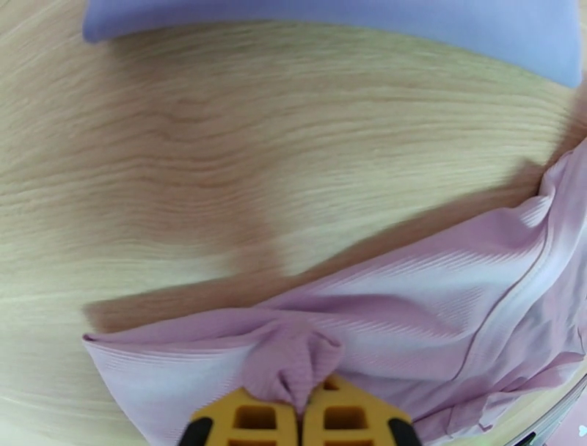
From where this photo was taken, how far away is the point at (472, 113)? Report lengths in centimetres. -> 11.0
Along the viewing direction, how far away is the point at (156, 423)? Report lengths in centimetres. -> 12.0
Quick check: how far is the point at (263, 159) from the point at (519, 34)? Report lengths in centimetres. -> 11.9
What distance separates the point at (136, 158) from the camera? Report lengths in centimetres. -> 9.6
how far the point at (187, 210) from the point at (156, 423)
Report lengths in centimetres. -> 11.2
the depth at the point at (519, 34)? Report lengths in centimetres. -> 7.6
